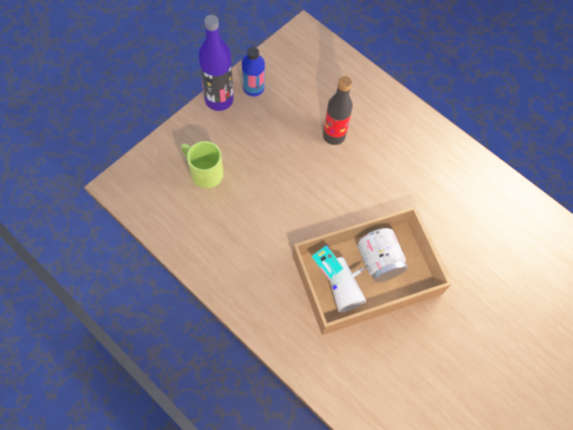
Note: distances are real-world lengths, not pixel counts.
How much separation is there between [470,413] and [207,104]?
3.204 feet

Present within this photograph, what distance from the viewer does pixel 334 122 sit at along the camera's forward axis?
5.063 ft

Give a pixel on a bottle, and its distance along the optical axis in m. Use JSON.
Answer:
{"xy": [252, 73], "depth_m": 1.597}

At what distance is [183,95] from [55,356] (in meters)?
1.11

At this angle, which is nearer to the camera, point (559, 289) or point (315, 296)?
point (315, 296)

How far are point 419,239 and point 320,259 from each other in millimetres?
260

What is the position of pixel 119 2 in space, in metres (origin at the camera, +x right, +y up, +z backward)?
(-0.720, 0.917, -2.759)

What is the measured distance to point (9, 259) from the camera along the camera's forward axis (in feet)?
7.43

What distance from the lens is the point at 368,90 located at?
1.71m

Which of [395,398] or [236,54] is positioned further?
[236,54]

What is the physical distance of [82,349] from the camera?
214.4 centimetres

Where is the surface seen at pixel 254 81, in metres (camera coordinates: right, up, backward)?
(-0.081, 0.340, -1.628)

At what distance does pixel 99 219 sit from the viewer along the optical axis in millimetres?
2341

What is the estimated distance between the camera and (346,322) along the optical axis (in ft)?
4.57

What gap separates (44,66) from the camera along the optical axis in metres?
2.61

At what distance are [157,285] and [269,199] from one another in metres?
0.84

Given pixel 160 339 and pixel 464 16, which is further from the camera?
pixel 464 16

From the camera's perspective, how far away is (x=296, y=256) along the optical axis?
4.763ft
